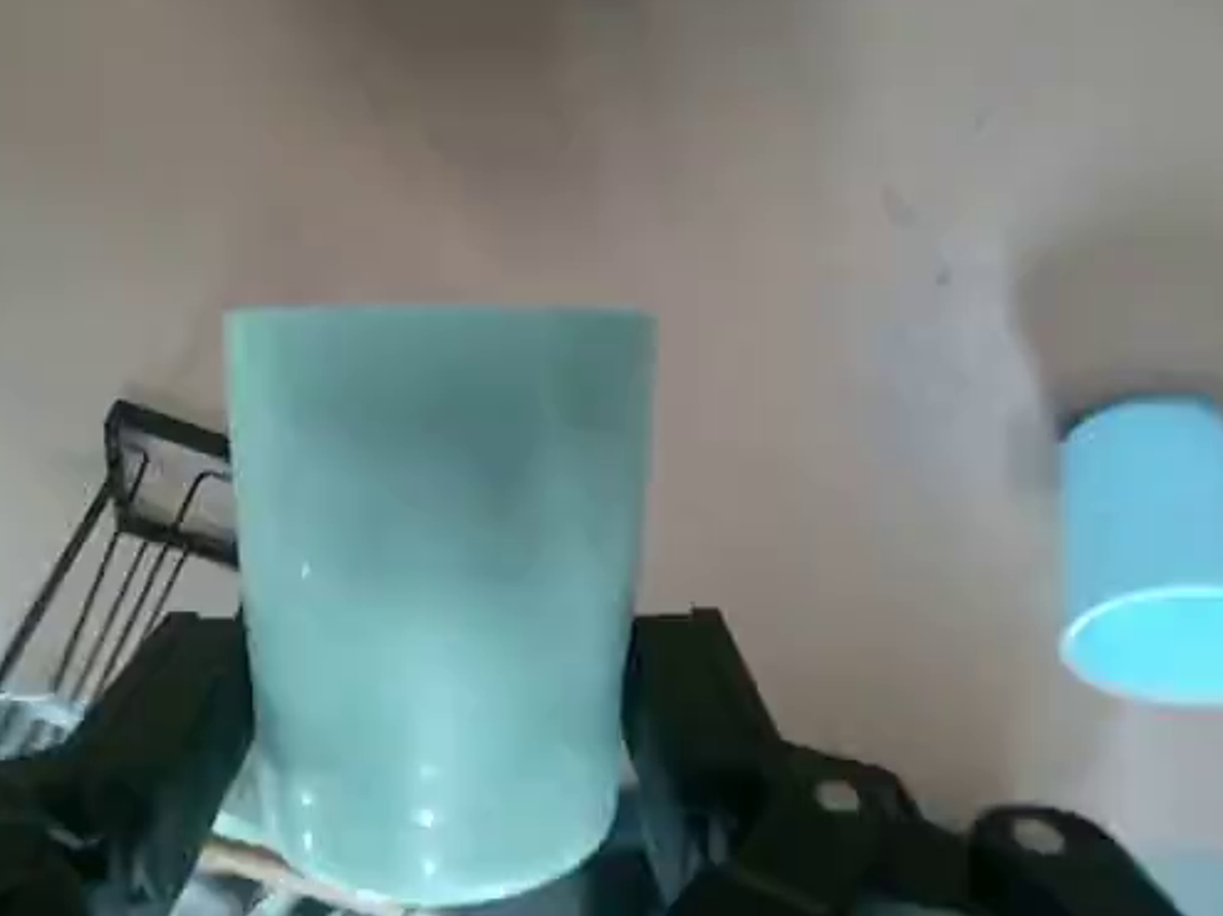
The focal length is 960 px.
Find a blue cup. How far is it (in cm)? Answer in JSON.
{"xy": [1179, 535], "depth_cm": 29.2}
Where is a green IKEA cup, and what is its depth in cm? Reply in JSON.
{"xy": [441, 585], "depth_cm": 11.7}
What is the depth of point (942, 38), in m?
0.26
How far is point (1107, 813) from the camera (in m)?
0.62
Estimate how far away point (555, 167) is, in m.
0.32
